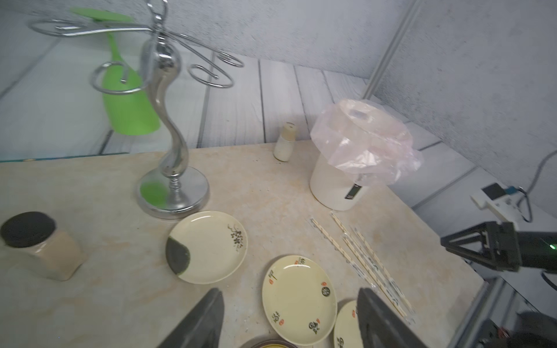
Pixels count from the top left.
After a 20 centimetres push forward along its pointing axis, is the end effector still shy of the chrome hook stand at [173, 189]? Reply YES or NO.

YES.

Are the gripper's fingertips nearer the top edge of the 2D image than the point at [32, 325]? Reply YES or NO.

YES.

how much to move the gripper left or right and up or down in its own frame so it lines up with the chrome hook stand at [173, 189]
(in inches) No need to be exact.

10 inches to the left, 5 inches down.

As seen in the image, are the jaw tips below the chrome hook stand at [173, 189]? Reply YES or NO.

YES.

